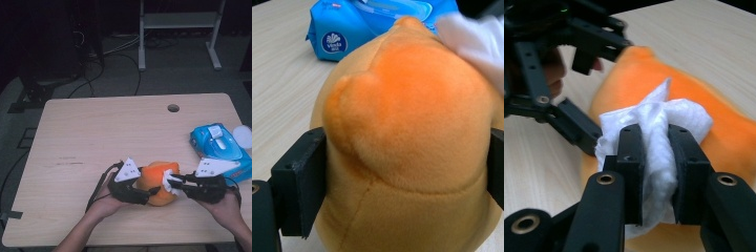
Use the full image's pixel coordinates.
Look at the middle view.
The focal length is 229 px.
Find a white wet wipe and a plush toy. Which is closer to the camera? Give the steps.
White wet wipe: at (500, 58), depth ≈ 8.8 cm
Plush toy: at (404, 138), depth ≈ 6.7 cm
Comparison: 6.7 < 8.8
Closer: plush toy
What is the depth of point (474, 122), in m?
0.072
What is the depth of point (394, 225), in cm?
7.0
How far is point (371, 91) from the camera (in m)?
0.070
